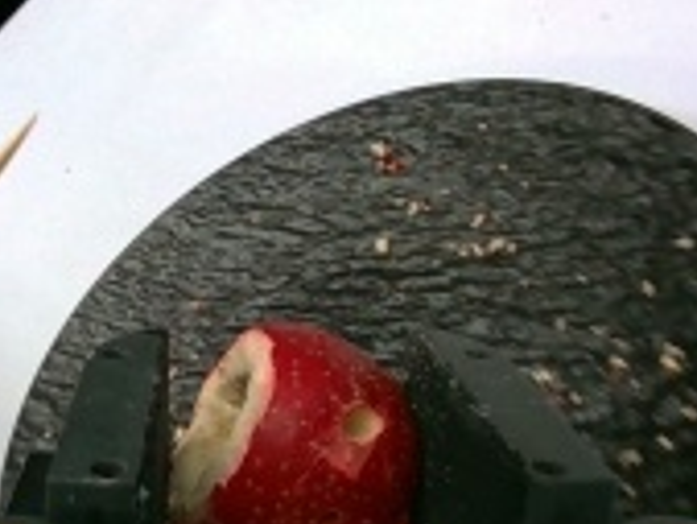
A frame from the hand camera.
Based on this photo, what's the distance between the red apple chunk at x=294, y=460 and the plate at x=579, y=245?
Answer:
About 15.9 centimetres
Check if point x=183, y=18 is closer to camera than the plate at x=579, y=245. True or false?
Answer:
False
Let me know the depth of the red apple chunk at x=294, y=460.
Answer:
About 8.7 centimetres
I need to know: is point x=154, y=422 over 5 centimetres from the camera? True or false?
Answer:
True
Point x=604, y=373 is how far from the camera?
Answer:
About 20.7 centimetres
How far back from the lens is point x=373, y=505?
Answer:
About 9.0 centimetres
